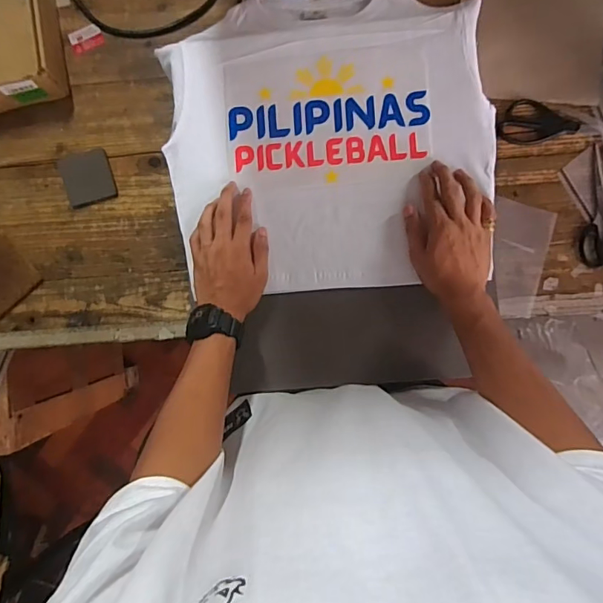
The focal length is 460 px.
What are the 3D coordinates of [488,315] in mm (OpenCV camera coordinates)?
(199, 14, 509)

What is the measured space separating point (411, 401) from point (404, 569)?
0.33 meters

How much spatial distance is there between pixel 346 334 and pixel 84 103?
1.812ft

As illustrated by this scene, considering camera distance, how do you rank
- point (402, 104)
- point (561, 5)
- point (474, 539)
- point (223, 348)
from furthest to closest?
point (561, 5)
point (402, 104)
point (223, 348)
point (474, 539)

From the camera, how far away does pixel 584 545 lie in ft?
0.89

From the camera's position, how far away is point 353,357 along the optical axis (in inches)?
22.97

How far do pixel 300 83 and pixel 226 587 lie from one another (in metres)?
0.55

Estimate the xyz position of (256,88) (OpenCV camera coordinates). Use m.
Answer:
(-0.059, -0.274, 0.584)

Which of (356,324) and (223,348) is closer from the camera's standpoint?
(223,348)

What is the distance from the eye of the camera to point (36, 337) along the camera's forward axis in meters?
0.72

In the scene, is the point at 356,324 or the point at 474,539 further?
the point at 356,324

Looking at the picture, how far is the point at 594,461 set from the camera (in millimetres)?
384

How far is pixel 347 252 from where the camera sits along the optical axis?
0.58 metres

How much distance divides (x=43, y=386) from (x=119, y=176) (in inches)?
19.16

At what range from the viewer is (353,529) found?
10.60 inches

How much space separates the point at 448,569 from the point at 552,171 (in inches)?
25.64

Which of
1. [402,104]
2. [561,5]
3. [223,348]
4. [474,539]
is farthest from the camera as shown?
[561,5]

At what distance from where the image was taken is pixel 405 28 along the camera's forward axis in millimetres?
575

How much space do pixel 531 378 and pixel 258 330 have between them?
308 mm

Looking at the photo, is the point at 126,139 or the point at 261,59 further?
the point at 126,139

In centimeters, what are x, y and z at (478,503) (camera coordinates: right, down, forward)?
(10.4, 11.9, 28.5)

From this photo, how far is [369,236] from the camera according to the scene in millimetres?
581

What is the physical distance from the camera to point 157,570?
0.28 meters
